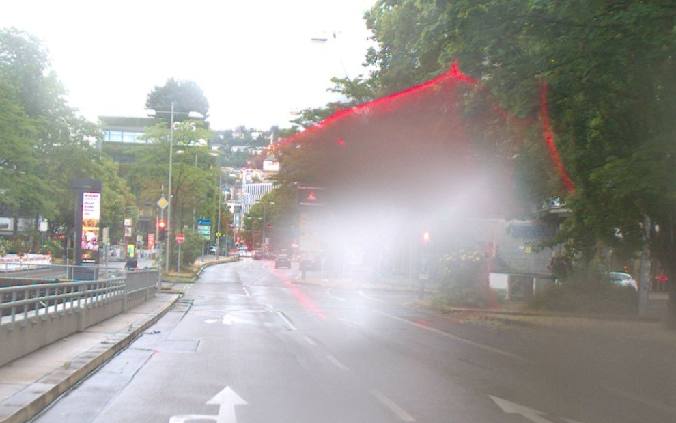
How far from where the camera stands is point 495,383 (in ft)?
50.4

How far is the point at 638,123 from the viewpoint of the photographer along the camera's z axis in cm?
2887

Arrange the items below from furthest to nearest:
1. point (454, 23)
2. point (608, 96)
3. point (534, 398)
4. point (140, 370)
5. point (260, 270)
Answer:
point (260, 270) → point (608, 96) → point (454, 23) → point (140, 370) → point (534, 398)

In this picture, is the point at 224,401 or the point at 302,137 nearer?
the point at 224,401

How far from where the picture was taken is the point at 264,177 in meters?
78.6

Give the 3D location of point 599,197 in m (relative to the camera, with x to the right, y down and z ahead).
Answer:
(6.69, -0.34, 28.70)

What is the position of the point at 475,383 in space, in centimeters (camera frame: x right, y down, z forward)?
(190, 226, 1525)

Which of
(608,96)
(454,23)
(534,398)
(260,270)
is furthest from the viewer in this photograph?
(260,270)

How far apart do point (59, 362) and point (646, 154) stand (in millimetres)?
18167

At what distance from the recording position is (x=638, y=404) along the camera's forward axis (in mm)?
13243

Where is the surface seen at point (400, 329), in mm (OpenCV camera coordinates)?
(1627, 2920, 28751)

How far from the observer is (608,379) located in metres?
16.5

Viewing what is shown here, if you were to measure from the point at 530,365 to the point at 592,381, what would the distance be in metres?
2.43

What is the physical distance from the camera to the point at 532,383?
1544cm

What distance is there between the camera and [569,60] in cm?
2486

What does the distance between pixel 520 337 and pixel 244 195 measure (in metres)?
53.6

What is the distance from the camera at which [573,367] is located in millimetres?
18353

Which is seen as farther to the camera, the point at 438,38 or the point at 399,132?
the point at 399,132

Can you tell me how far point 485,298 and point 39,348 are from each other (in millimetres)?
28442

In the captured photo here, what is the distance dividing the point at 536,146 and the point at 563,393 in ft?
106

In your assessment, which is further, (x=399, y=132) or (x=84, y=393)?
(x=399, y=132)

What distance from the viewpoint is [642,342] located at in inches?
882

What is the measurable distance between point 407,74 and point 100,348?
28.4m
